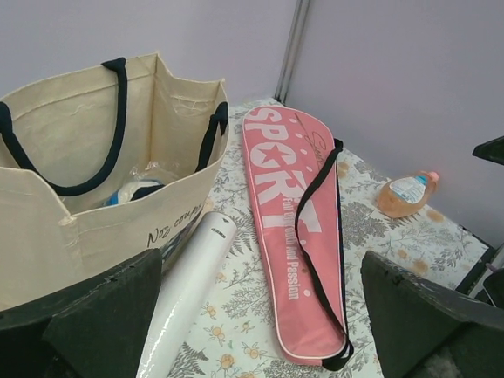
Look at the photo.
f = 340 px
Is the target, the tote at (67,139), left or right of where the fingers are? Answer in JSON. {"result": "left"}
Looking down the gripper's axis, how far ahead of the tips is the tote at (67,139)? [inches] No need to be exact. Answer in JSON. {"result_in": 10}
